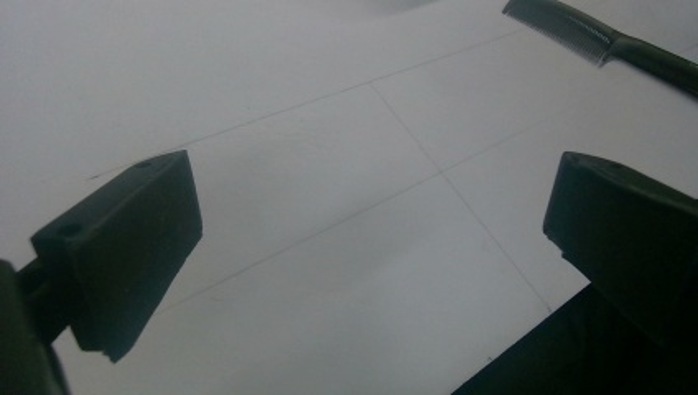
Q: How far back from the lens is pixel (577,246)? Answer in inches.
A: 3.1
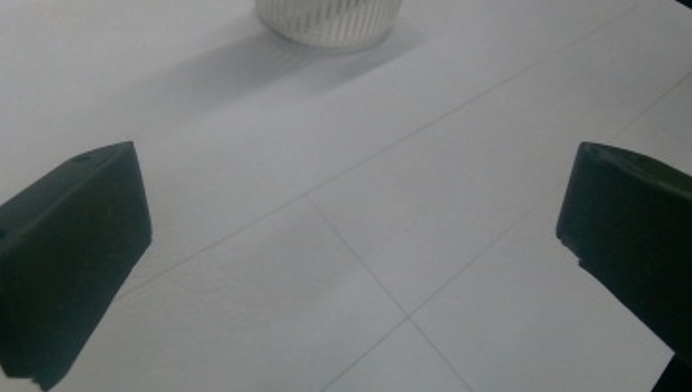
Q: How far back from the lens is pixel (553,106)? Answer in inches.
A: 13.9
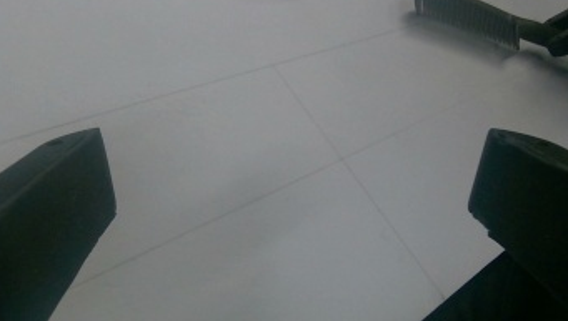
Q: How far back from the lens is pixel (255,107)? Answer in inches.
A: 10.1
